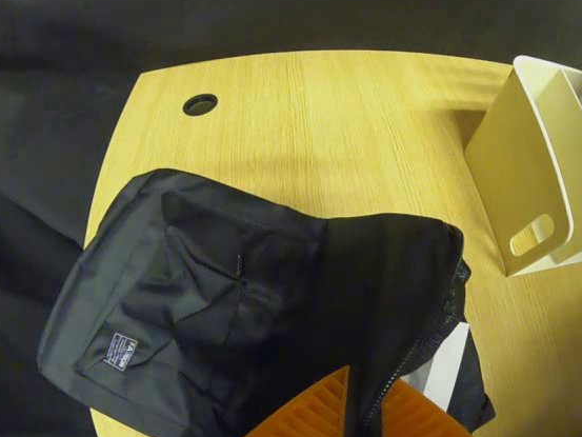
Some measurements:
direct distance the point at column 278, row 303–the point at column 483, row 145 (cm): 35.6
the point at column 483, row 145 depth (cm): 40.0
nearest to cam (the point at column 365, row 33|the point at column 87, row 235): point at column 87, row 235
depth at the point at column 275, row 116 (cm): 50.8
